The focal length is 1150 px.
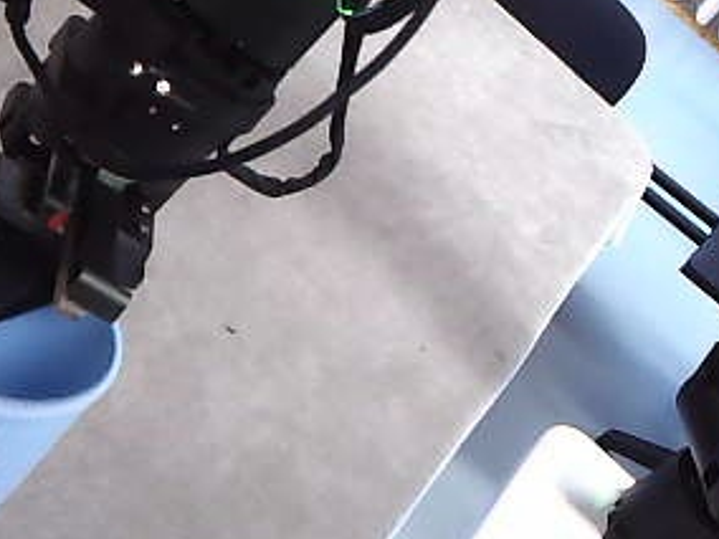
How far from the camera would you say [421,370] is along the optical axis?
647 millimetres

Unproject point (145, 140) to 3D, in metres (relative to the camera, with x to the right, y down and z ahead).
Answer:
(-0.069, -0.042, 0.368)

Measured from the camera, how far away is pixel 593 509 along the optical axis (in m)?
0.649

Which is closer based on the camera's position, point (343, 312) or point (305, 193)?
point (343, 312)

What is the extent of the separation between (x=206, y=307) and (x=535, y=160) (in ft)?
1.172

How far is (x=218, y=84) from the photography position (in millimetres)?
358

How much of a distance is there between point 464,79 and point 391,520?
41.4cm

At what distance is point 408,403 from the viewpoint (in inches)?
24.58

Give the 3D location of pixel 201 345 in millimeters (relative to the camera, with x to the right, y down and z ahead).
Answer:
(-78, 37, 571)

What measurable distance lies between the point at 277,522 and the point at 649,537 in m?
0.209

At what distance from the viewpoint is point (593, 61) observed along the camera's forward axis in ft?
6.430

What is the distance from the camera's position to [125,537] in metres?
0.485

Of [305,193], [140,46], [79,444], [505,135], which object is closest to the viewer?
[140,46]

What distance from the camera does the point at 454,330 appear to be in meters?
0.685

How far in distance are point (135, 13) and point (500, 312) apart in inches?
16.59

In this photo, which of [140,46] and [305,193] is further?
[305,193]

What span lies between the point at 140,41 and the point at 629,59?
174.1cm

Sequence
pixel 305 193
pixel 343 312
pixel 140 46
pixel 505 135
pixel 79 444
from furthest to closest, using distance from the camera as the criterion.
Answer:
pixel 505 135 → pixel 305 193 → pixel 343 312 → pixel 79 444 → pixel 140 46

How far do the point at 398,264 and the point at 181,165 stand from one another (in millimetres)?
329

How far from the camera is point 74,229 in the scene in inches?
14.99

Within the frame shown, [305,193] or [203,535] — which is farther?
[305,193]

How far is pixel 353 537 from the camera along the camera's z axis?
1.801 feet

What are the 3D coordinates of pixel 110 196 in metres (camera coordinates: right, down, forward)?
(-0.084, -0.025, 0.388)
